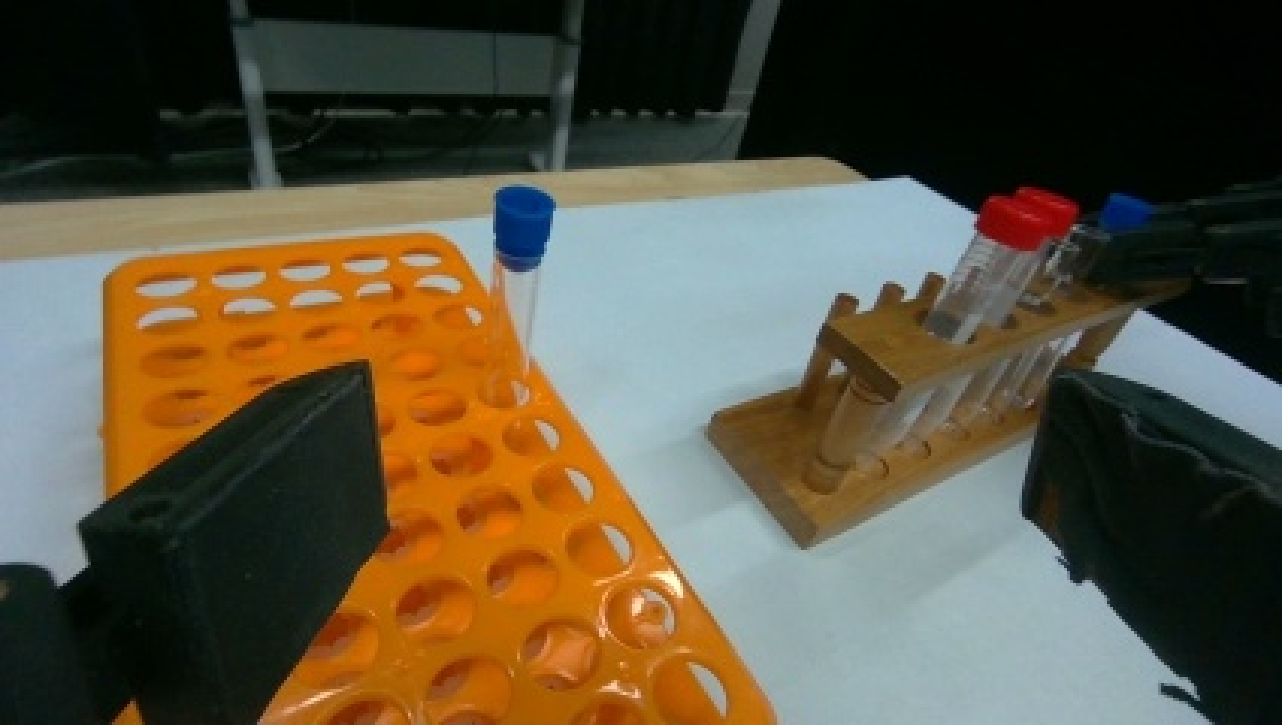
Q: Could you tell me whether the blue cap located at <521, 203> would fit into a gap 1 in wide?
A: yes
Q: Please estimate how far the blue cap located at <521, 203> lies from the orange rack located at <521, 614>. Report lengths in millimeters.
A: 106 mm
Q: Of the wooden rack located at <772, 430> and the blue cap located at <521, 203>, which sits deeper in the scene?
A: the wooden rack
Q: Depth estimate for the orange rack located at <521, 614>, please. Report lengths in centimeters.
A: 15.9 cm
